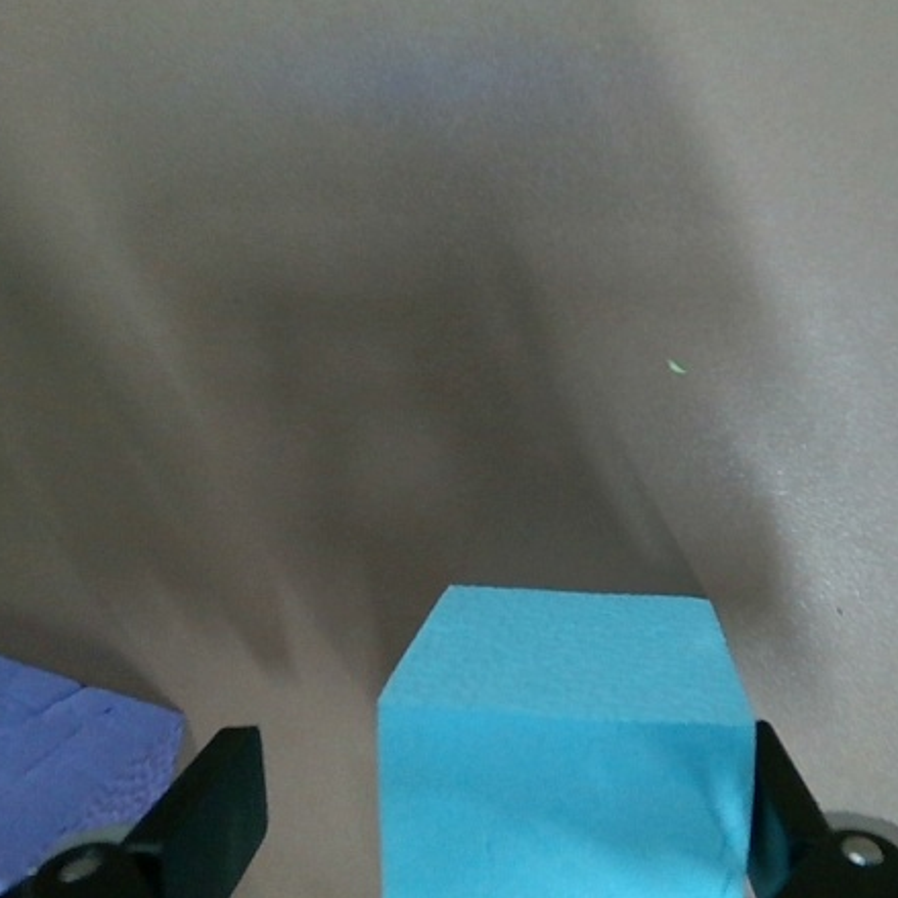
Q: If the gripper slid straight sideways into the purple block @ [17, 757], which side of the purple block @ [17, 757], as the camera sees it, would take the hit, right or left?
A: right
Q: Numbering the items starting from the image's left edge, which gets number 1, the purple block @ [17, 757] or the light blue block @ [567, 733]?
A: the purple block
